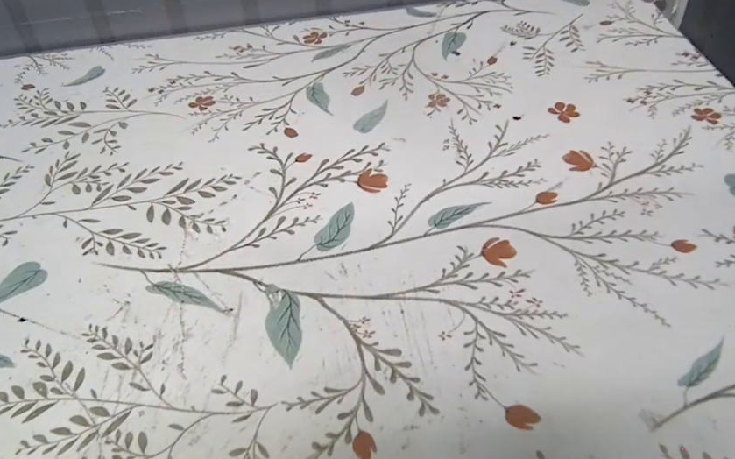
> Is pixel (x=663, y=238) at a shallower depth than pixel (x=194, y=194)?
Yes.
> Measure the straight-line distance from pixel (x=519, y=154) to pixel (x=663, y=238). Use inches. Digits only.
3.2
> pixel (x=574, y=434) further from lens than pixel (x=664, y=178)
No.
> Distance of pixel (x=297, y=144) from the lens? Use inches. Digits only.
12.8
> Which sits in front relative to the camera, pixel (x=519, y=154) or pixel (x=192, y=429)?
pixel (x=192, y=429)
